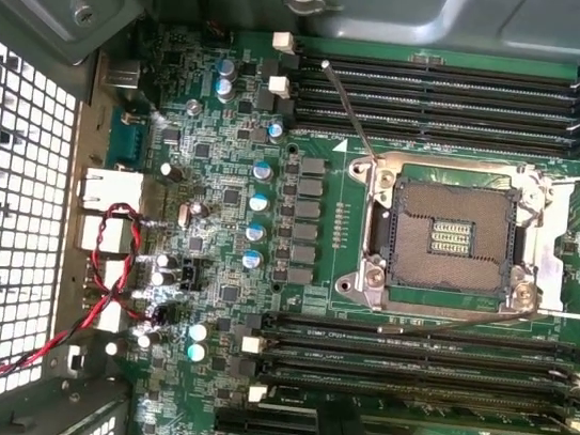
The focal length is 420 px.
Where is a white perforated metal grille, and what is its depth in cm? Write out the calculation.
Location: (18, 190)
Edge pixels: (21, 58), (21, 353)
Span in the image = 353 - 58 = 295 px
Actual span: about 10.0 cm
Depth = focal length * actual span / span in the image = 420 * 10.0 / 295 = 14.2 cm
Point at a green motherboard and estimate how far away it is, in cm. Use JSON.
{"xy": [221, 211], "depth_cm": 20.2}
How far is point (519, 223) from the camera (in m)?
0.199
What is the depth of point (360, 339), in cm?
19.8
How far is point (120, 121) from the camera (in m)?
0.194
